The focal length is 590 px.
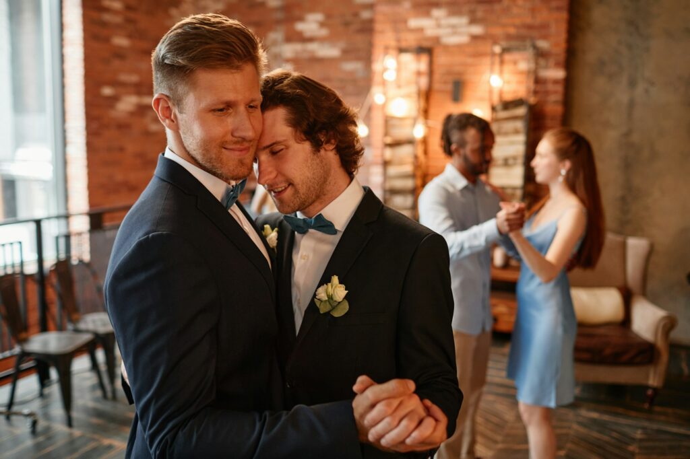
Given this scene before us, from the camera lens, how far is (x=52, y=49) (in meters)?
6.14

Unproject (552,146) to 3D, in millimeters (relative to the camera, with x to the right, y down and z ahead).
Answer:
(1063, -426, 2994)

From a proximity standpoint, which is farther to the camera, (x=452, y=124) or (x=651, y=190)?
(x=651, y=190)

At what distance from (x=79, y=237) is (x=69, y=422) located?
2.96m

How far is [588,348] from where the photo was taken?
4.25 metres

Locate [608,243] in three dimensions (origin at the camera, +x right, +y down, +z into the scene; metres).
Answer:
(2.24, 0.12, 4.97)

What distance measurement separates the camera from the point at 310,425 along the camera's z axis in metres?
1.18

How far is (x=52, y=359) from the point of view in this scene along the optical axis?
3754 millimetres

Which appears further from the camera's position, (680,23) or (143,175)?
(143,175)

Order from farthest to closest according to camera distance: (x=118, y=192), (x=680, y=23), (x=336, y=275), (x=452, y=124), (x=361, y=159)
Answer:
(x=118, y=192)
(x=680, y=23)
(x=452, y=124)
(x=361, y=159)
(x=336, y=275)

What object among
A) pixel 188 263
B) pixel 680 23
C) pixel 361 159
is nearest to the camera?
pixel 188 263

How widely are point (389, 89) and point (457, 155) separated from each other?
3.15 m

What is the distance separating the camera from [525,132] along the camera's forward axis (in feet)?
17.7

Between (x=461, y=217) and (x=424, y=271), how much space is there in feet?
5.67

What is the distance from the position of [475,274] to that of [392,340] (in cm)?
166

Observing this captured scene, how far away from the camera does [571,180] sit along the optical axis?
9.70 ft

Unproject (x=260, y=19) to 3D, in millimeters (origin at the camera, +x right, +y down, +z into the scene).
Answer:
(-1045, -2602, 7234)

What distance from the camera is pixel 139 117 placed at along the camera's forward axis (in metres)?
6.90

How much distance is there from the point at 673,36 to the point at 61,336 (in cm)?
569

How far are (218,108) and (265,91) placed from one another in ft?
0.77

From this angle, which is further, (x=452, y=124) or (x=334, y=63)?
(x=334, y=63)

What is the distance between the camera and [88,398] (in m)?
4.17

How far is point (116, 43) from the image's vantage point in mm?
6496
